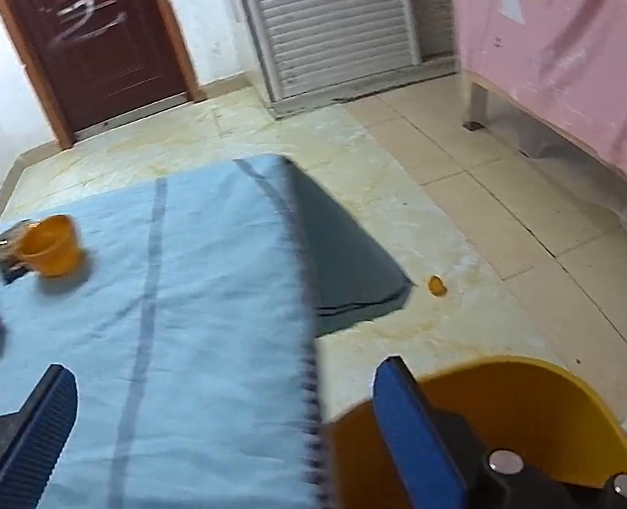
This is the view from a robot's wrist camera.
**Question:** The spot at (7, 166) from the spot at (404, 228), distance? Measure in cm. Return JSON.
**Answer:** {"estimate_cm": 215.7}

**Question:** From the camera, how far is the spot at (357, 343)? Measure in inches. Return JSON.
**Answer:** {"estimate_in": 44.7}

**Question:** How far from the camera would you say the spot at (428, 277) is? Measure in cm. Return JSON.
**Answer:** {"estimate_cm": 126.4}

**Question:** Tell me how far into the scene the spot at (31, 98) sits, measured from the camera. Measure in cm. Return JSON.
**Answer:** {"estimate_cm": 223.7}

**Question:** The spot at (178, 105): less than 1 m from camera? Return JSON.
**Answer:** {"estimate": false}

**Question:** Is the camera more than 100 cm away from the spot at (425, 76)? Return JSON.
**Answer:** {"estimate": true}

